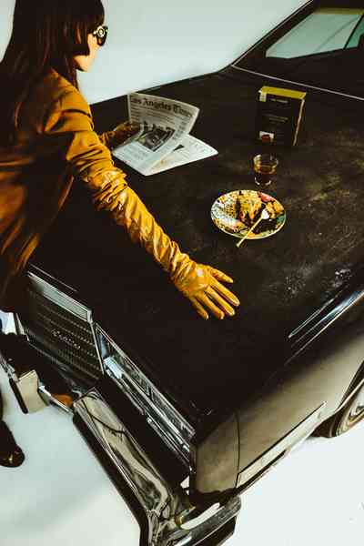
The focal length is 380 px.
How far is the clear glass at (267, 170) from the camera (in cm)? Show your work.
Edges: (265, 153), (265, 186)
Physical size ≈ 11.7 cm
Apparent size = 186 − 153 = 33 px
Depth = focal length × physical size / apparent size = 380 × 11.7 / 33 = 134.7 cm
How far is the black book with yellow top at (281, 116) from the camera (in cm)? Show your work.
Edges: (281, 87), (281, 146)
Physical size ≈ 24.1 cm
Apparent size = 146 − 87 = 59 px
Depth = focal length × physical size / apparent size = 380 × 24.1 / 59 = 155.2 cm
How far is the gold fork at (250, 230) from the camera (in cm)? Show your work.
Edges: (266, 209), (237, 247)
Physical size ≈ 14.9 cm
Apparent size = √((266 − 237)² + (247 − 209)²) = 48 px
Depth = focal length × physical size / apparent size = 380 × 14.9 / 48 = 118.0 cm
